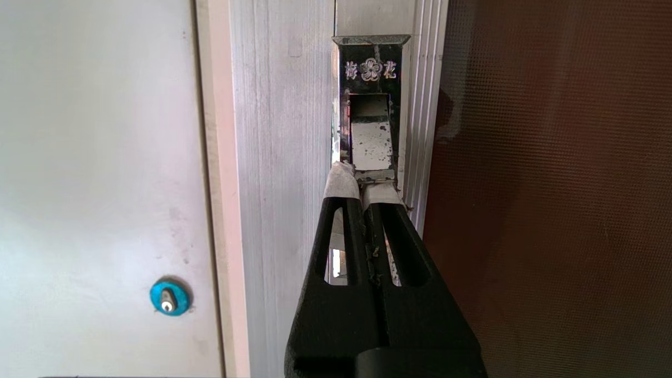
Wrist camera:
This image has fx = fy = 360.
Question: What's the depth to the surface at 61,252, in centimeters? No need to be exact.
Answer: 39 centimeters

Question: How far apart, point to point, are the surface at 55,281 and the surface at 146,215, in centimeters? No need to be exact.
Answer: 15 centimeters

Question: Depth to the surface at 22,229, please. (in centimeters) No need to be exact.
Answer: 38 centimeters

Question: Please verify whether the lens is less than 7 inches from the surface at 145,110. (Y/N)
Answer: N

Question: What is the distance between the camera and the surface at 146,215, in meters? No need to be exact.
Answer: 0.37 meters

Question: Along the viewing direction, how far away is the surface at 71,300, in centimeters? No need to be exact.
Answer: 41 centimeters

